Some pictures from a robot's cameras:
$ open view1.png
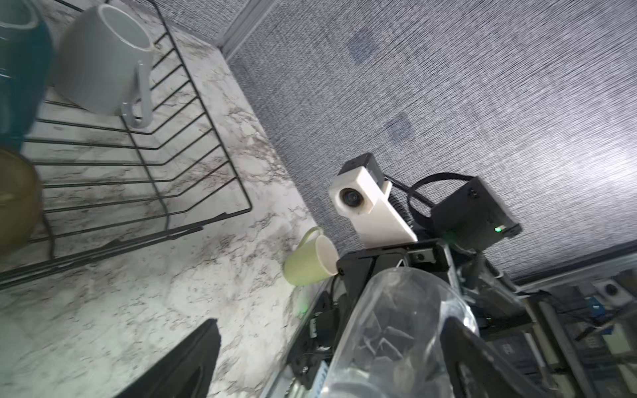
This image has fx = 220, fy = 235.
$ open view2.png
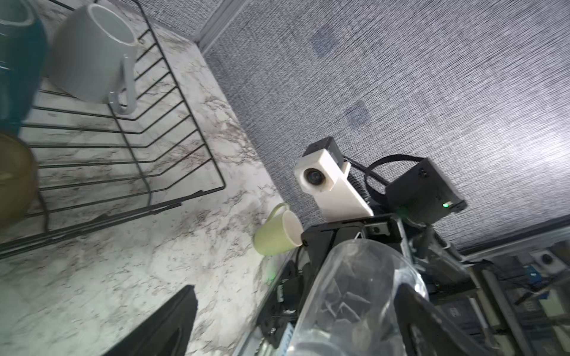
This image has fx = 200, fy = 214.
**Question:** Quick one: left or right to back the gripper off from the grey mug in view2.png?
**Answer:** Right

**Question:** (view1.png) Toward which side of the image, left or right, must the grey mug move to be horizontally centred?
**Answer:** Right

